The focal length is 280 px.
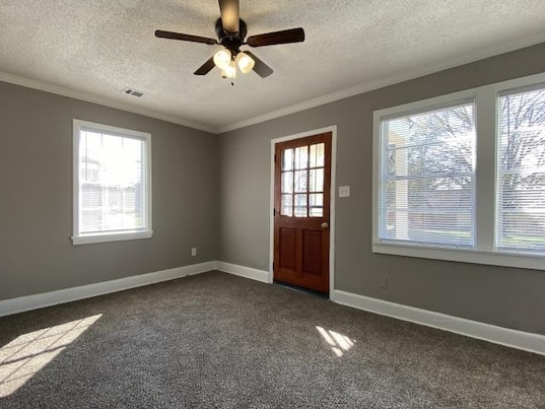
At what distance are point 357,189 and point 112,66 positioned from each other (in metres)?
2.95

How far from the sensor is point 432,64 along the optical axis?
2843 millimetres

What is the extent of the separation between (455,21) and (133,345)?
3649 millimetres

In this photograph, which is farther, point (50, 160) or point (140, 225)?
point (140, 225)

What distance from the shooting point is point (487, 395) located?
72.4 inches

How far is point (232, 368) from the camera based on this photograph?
2.06m

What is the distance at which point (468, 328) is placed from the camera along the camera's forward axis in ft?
8.76

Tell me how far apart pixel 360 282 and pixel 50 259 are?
367cm

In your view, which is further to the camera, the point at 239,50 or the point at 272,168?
the point at 272,168

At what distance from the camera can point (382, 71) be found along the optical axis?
9.85ft

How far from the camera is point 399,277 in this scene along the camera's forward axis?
3.09 meters

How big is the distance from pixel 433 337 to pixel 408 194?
4.62ft

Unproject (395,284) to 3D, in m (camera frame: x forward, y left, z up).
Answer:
(3.12, -1.33, -0.87)

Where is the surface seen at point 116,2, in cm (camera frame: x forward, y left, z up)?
(194, 108, 139)

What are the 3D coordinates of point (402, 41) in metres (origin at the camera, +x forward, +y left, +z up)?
(2.45, -1.10, 1.39)

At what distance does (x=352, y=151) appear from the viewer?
137 inches

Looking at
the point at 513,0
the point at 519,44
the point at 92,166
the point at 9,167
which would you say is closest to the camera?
the point at 513,0

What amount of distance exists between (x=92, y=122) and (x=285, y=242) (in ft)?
9.98

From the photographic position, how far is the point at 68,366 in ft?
6.69

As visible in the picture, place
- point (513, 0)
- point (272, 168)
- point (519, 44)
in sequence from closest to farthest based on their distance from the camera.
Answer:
point (513, 0), point (519, 44), point (272, 168)

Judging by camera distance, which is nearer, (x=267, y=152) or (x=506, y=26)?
(x=506, y=26)

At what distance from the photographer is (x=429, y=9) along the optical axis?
2053mm

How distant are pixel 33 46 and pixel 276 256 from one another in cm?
355
